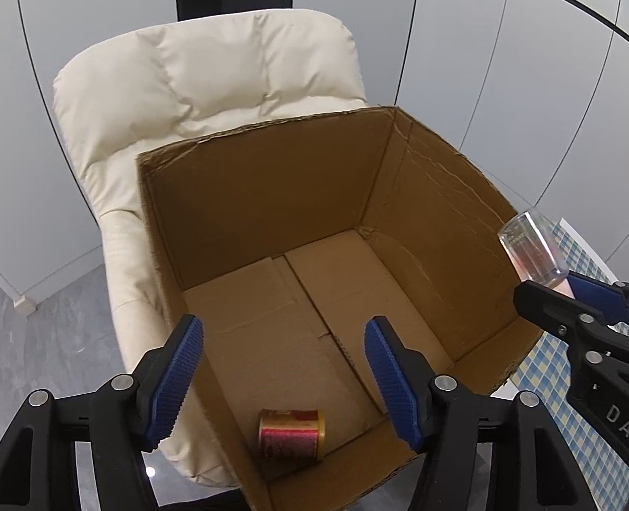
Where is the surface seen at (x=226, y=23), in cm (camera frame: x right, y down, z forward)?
(-12.9, -36.8, 37.3)

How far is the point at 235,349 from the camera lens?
1.147 ft

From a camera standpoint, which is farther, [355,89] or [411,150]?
[355,89]

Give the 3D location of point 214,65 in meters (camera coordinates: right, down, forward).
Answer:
(-0.146, -0.290, 0.387)

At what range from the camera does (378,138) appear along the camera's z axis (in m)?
0.35

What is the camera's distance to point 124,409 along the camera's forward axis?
0.06 metres

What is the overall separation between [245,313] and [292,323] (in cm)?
6.1

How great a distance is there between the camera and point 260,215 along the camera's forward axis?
0.35 m

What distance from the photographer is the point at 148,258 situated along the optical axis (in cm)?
30.9

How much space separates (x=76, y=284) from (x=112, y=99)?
2.563ft

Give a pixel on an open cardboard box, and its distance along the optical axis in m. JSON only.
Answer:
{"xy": [264, 184], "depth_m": 0.315}

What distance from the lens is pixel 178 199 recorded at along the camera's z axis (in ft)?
0.88

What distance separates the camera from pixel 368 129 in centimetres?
33.2

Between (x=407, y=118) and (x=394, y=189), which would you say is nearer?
(x=407, y=118)

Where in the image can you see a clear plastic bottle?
[531,249]

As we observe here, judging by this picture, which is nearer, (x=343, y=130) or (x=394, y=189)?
(x=343, y=130)

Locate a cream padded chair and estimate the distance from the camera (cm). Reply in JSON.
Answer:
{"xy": [209, 69], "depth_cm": 38.7}

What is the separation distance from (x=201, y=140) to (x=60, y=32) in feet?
1.93

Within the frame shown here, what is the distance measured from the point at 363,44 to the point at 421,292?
3.655ft

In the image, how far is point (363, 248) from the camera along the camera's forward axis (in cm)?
47.1
